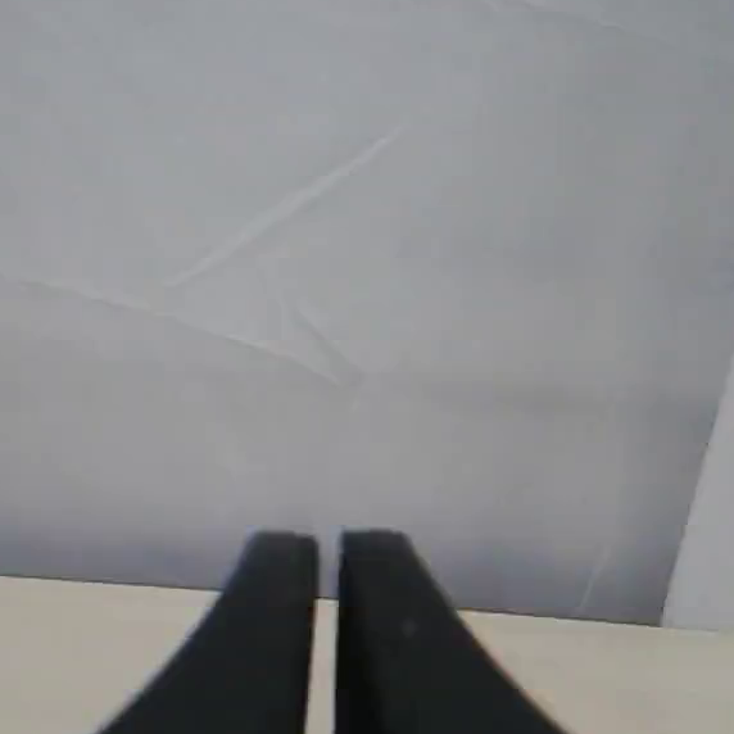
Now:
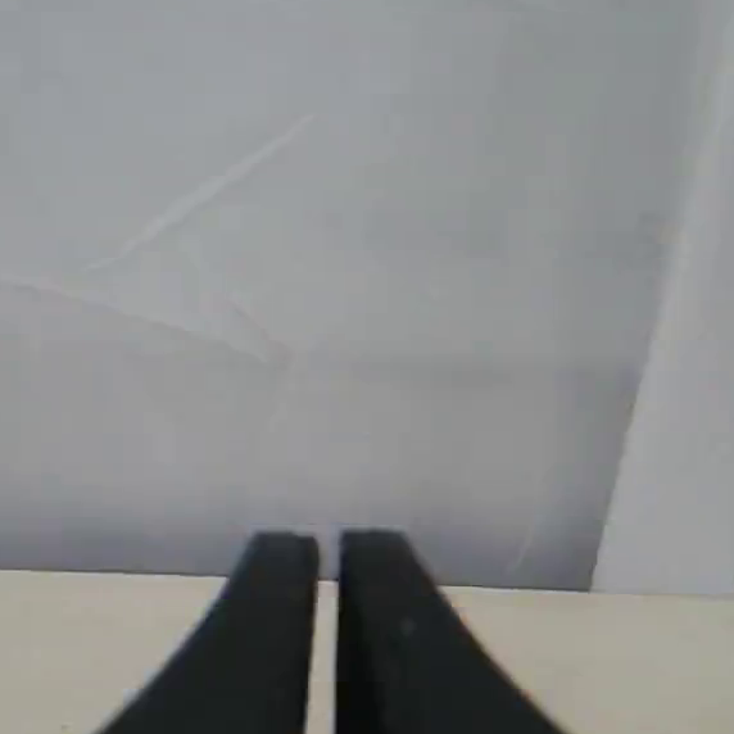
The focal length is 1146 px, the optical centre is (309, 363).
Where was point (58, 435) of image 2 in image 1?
[126, 449]
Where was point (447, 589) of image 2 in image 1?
[511, 618]
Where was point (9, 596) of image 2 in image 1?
[75, 607]
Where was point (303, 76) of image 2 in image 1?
[381, 98]
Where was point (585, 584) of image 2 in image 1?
[654, 620]
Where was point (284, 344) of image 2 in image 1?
[353, 365]
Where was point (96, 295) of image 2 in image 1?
[169, 311]
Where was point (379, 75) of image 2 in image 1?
[457, 97]
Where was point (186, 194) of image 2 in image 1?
[261, 213]
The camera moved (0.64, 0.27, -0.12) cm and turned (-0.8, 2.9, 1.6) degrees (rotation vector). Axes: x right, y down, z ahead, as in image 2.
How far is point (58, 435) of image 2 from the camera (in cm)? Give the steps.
Same point in image 1: (126, 449)
Lens distortion: small
Corrected for the turn = (126, 449) rotated by (0.8, -2.9, -1.6) degrees = (68, 440)
Disparity in x = 68 - 58 = 10 px
Pixels from centre = 68 - 309 = -241 px
Depth = (focal length * move right - pixels from centre * move ahead) / disparity = (1146 * 0.64 - (-241) * (-0.12)) / 10 = (733.44 - 28.92) / 10 = 704.52 / 10 = 70.5 cm
